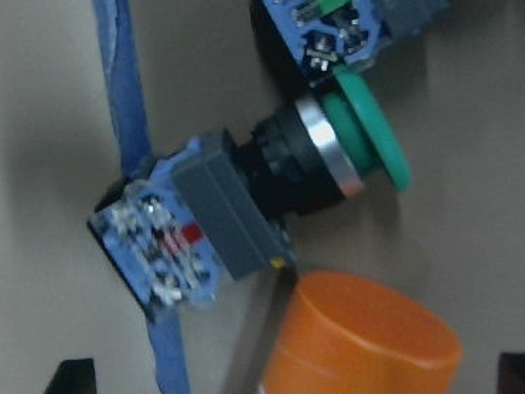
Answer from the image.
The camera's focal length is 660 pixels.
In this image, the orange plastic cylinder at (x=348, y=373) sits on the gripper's right.
